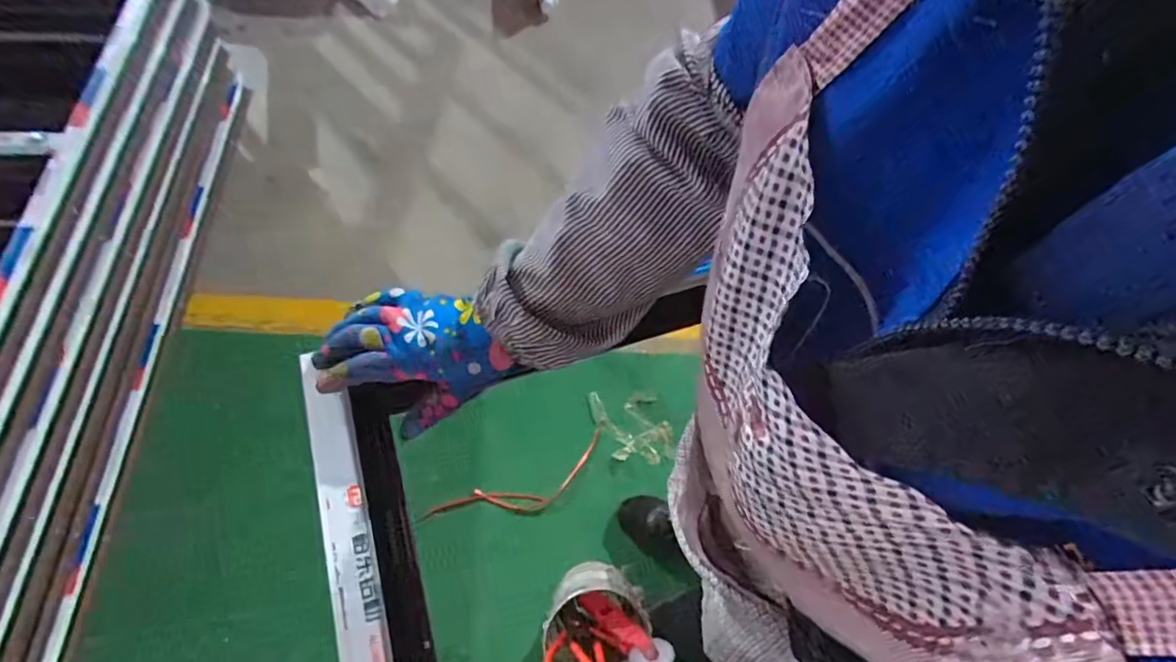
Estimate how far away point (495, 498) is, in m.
1.198
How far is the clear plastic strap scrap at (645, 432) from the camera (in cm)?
126.7
